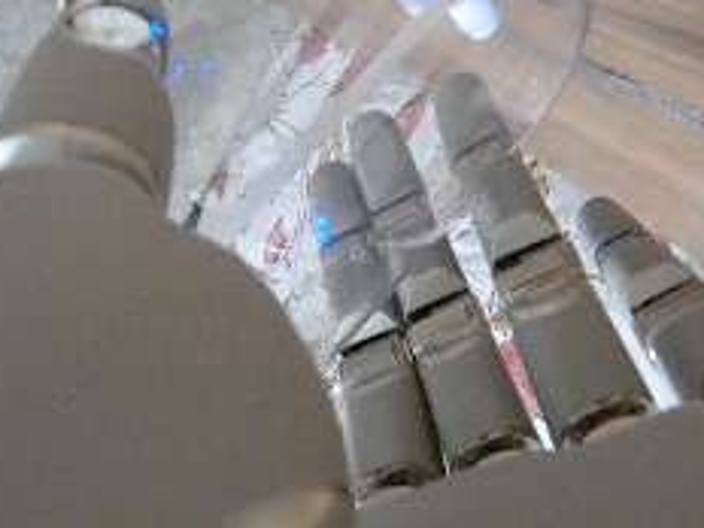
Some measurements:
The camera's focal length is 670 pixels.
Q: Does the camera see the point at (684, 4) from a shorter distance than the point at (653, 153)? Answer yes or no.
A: Yes
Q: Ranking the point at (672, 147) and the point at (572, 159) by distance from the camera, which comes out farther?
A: The point at (572, 159) is farther.
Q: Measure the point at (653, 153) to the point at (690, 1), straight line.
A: approx 152 millimetres
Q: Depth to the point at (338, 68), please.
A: It's about 120 millimetres away.
